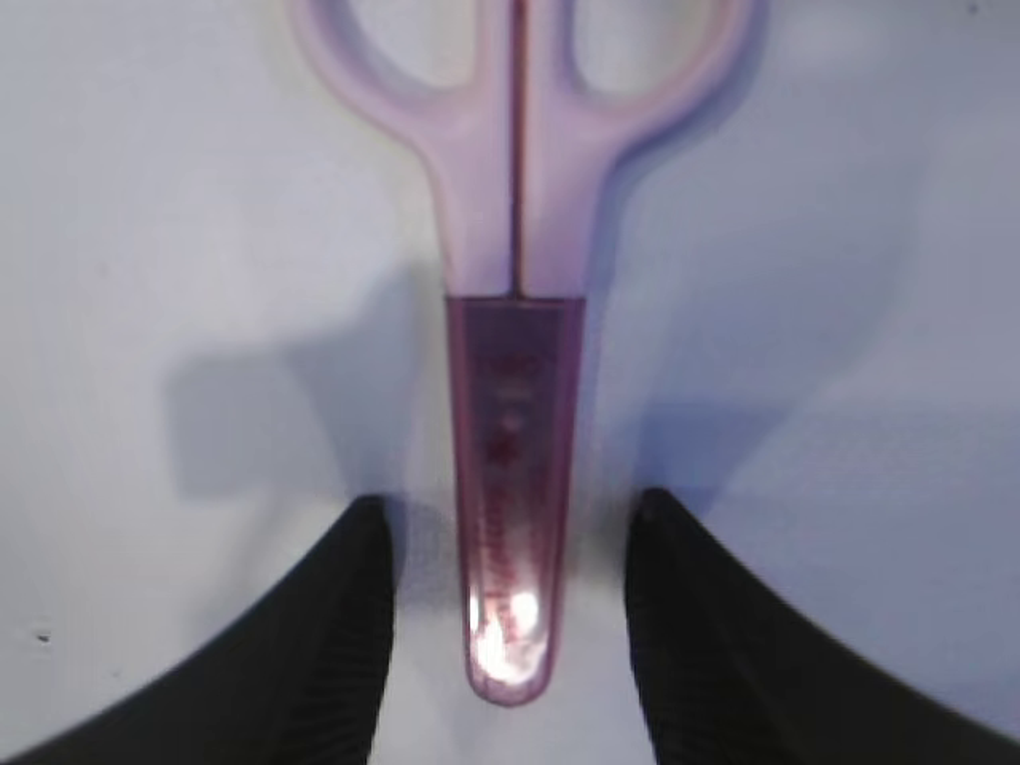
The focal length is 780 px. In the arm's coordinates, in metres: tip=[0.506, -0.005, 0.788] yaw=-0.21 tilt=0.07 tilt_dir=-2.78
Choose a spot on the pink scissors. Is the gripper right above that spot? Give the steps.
Pink scissors: pixel (513, 319)
Going straight down, the gripper lands at: (506, 516)
Offset right in the image ~ 0.002 m
Offset up in the image ~ 0.035 m
Image right, in the arm's axes = (cos(yaw), sin(yaw)) = (cos(-0.21), sin(-0.21)) = (0.978, -0.208)
Image up, in the arm's axes = (-sin(yaw), cos(yaw)) = (0.208, 0.978)
Move = offset right * image right + offset up * image up = 0.002 * (0.978, -0.208) + 0.035 * (0.208, 0.978) = (0.009, 0.034) m
New position = tip + move = (0.506, -0.005) + (0.009, 0.034) = (0.515, 0.029) m
Distance to move = sqrt(0.009**2 + 0.034**2) = 0.035 m
Lined up (within 0.02 m)? 0.035 >= 0.02, so no
